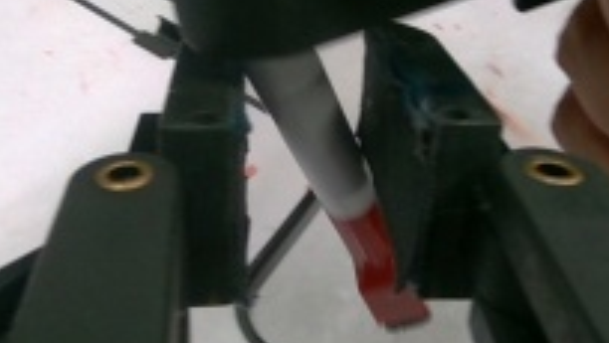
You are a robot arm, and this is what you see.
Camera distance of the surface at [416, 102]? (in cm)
It's about 8.7 cm away.
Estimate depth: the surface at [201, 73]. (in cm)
The camera is 9.3 cm from the surface at [201, 73].
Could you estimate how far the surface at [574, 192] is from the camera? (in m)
That's 0.074 m.
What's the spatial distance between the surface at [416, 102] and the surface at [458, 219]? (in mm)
About 16 mm.
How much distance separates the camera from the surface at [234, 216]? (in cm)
Roughly 8.5 cm.
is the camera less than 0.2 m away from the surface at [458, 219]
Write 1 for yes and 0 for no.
1
